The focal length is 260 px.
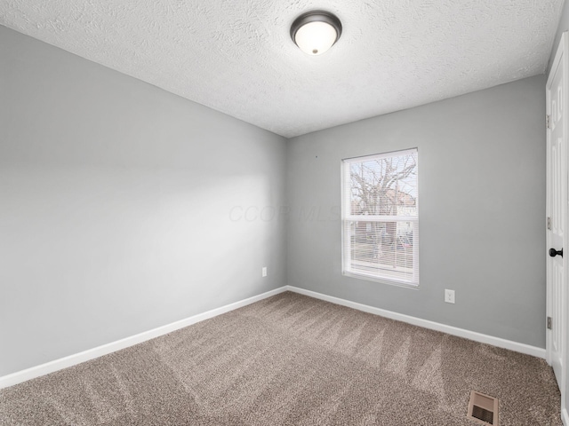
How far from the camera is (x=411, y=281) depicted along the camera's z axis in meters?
2.94

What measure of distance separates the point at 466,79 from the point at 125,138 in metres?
3.12

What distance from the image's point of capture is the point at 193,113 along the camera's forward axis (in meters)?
2.85

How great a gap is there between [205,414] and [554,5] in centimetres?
320

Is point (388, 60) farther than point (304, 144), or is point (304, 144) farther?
point (304, 144)

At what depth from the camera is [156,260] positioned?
8.36 feet

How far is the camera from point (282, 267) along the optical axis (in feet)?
13.2

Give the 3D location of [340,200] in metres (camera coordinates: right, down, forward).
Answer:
(0.77, -0.18, 3.50)

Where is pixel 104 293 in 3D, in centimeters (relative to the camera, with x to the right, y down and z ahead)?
(-154, 69, 221)

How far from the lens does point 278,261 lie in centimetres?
396

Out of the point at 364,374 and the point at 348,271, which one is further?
the point at 348,271

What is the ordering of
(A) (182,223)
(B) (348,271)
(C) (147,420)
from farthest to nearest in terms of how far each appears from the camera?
(B) (348,271), (A) (182,223), (C) (147,420)

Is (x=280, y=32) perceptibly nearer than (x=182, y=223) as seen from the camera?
Yes

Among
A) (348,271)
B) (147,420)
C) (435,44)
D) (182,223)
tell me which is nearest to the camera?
(147,420)

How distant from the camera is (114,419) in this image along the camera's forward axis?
1.52 meters

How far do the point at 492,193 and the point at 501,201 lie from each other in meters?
0.10

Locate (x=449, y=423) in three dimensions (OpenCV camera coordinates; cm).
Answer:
(96, 122, 149)

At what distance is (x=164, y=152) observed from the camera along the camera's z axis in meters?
2.61

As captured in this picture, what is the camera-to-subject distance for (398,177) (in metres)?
3.05

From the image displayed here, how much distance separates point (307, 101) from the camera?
2807mm

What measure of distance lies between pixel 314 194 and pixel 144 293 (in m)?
2.43

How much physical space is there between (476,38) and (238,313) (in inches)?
132

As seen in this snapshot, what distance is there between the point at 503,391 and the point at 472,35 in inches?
96.1
